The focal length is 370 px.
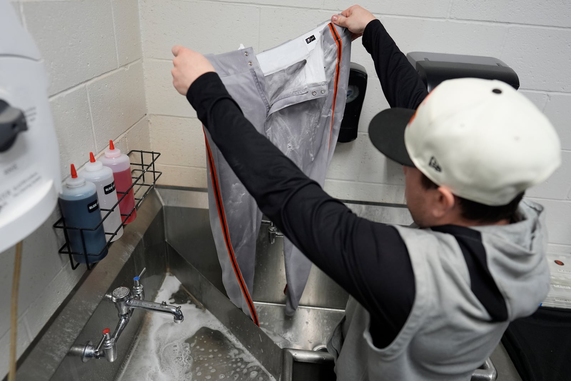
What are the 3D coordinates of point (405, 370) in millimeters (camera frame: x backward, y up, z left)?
(-657, -321, -215)

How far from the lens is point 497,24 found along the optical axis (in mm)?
1172

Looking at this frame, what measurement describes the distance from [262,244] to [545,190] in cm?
110

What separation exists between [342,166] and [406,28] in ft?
1.67

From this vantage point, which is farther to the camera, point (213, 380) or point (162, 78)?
point (162, 78)

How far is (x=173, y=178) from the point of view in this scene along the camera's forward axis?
1.47m

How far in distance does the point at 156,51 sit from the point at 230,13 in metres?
0.28

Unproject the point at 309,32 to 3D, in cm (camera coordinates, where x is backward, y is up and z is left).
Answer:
(-101, 44, -7)

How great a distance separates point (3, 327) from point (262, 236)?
2.82 feet

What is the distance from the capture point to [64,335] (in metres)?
0.81

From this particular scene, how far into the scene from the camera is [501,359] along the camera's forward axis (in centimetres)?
114

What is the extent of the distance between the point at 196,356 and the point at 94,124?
0.70 metres

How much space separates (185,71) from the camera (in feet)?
2.30

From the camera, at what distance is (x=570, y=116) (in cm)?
128

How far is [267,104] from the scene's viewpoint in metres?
1.00

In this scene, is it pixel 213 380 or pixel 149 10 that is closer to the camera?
pixel 213 380

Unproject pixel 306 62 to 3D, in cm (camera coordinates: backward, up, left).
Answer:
(-102, 35, -6)

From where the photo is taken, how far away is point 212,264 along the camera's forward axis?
151 centimetres

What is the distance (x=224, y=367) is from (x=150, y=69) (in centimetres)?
99

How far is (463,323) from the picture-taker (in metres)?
0.57

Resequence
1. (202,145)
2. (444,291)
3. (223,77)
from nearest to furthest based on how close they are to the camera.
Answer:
1. (444,291)
2. (223,77)
3. (202,145)

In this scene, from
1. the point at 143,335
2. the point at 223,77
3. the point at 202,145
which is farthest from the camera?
the point at 202,145
